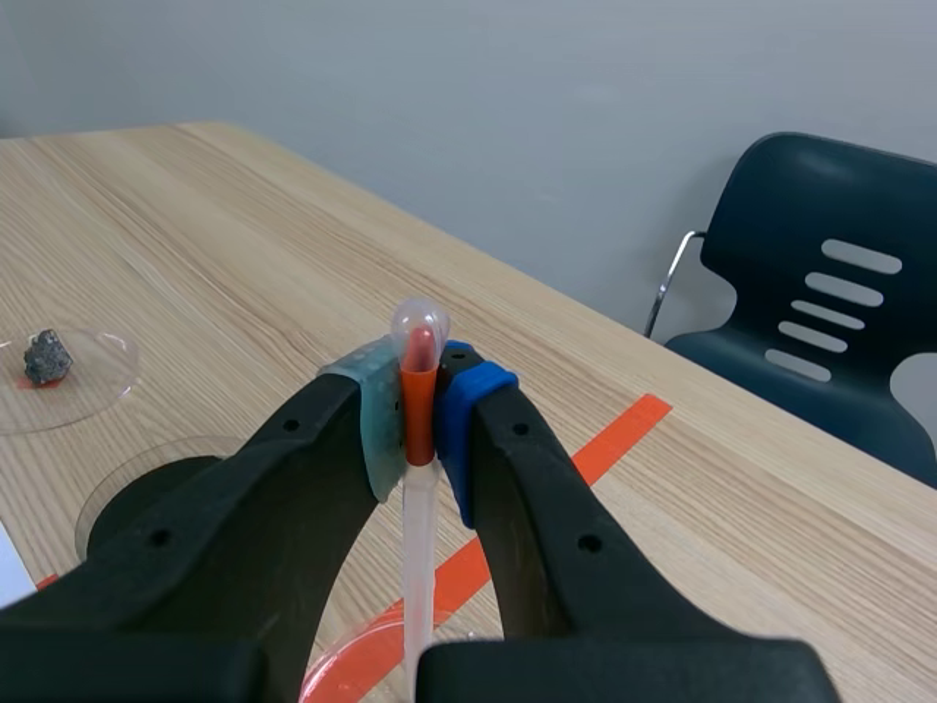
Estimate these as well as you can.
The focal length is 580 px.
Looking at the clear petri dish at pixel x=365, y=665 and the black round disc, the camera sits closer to the clear petri dish.
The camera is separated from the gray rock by 0.311 meters.
